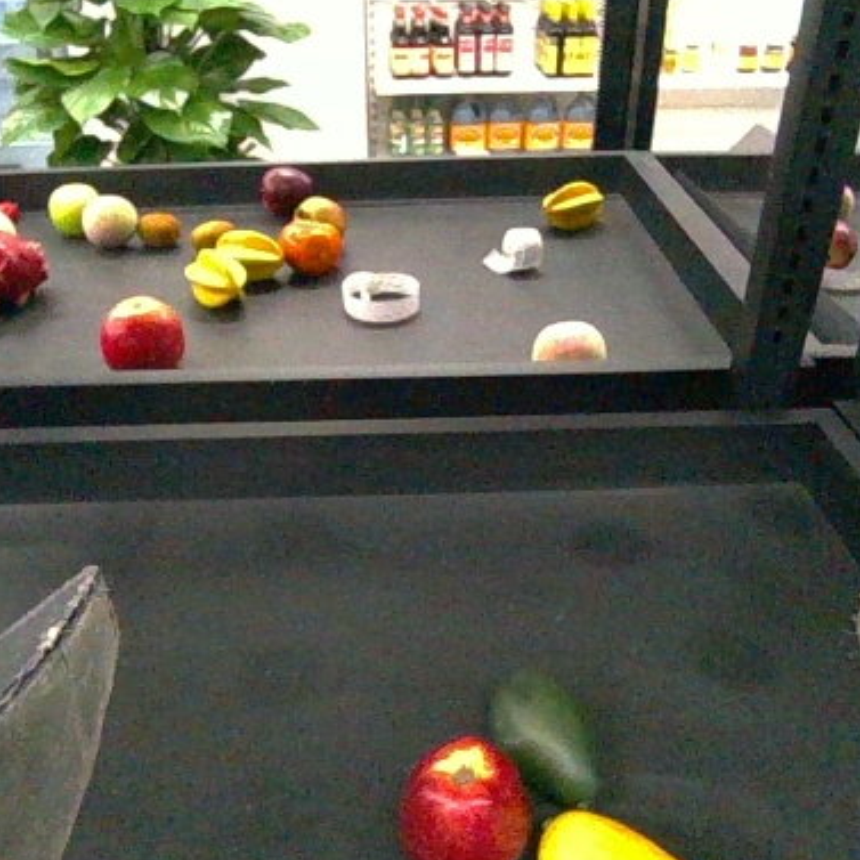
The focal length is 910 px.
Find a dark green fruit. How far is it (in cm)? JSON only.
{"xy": [537, 719], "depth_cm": 57.5}
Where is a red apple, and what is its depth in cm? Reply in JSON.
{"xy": [142, 336], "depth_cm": 101.4}
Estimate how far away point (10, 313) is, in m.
1.195
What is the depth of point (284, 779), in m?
0.583
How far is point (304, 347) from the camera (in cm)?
109.3
